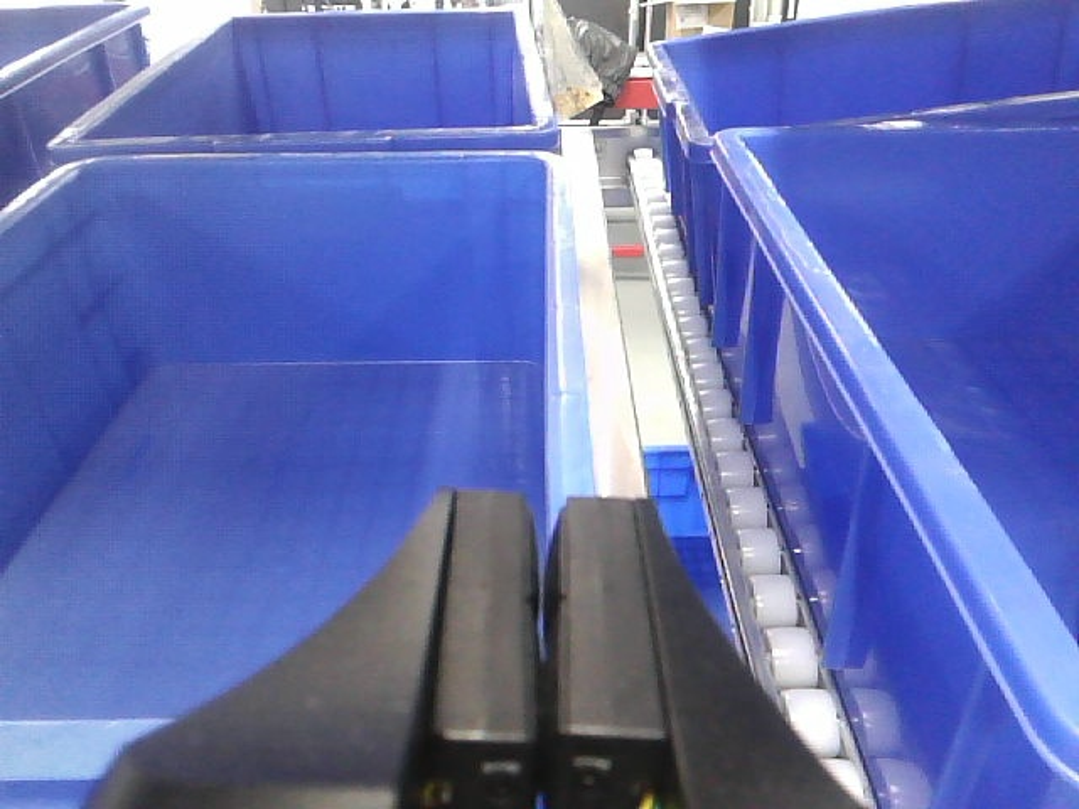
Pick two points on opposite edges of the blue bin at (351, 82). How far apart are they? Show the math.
Physical span ≈ 35.7 cm
Endpoints: (125, 88), (543, 78)
Span in the image = √((543 − 125)² + (88 − 78)²) = 418 px
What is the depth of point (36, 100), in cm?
80.6
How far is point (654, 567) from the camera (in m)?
0.100
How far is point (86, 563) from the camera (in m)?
0.466
